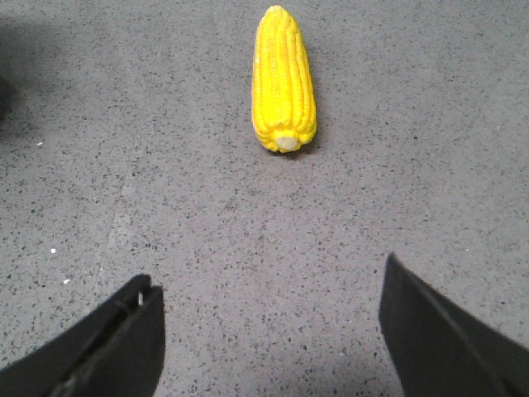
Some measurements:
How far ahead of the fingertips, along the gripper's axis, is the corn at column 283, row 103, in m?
0.215
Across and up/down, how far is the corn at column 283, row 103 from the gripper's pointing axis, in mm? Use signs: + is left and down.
-12, -23
